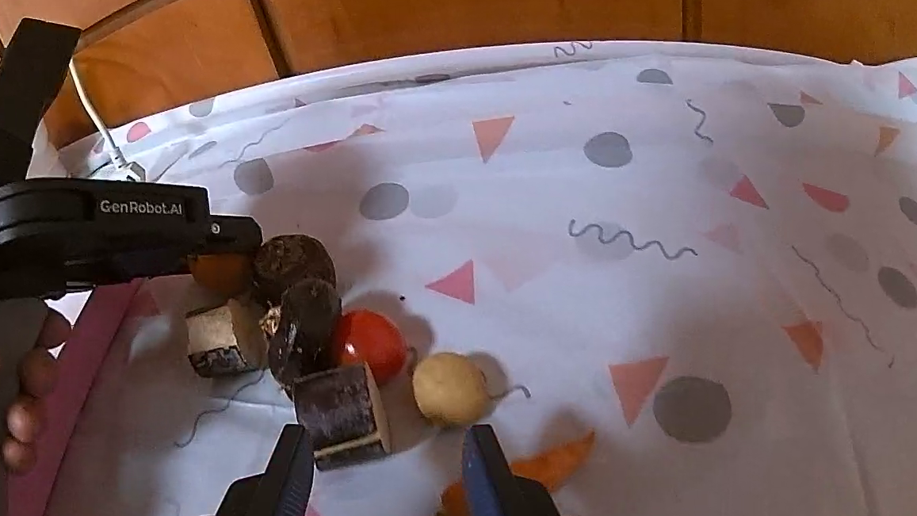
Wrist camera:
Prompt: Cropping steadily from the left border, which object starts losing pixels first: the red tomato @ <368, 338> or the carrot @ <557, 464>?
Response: the red tomato

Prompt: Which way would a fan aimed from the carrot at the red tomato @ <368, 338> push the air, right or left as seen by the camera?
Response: left

